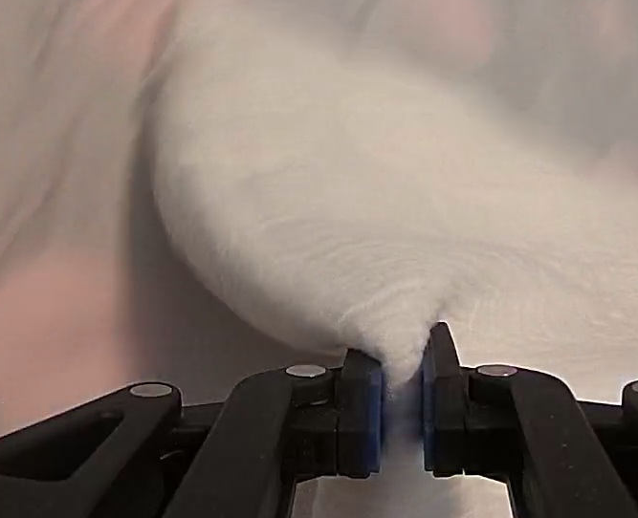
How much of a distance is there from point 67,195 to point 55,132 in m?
0.03

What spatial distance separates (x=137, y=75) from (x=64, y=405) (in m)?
0.13

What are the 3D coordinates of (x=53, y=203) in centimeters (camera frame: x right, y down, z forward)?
(-9.9, -1.8, 25.2)

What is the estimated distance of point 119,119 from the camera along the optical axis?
0.27 m

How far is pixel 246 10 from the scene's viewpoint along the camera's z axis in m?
0.32

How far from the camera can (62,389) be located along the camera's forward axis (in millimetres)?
241

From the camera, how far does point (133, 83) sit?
280 mm

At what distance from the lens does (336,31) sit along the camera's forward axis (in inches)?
13.61

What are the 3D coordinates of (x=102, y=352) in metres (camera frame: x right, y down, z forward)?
(-0.079, 0.035, 0.251)

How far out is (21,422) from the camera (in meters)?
0.23

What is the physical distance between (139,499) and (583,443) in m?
0.05

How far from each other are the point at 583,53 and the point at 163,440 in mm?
465

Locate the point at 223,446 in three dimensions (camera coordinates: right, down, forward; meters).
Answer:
(-0.012, 0.023, 0.086)

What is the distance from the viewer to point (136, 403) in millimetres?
98

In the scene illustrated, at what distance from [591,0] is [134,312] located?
16.89 inches

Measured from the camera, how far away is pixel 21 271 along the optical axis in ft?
0.79

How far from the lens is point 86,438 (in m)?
0.09
